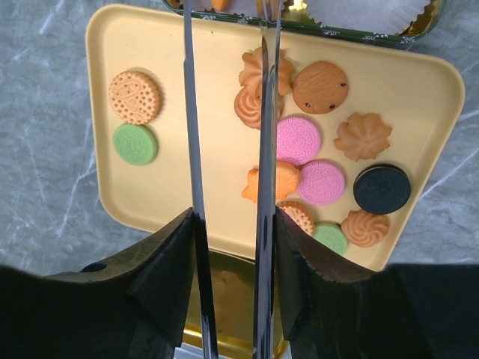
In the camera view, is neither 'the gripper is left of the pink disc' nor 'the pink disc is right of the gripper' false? yes
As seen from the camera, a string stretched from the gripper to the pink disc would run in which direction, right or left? right
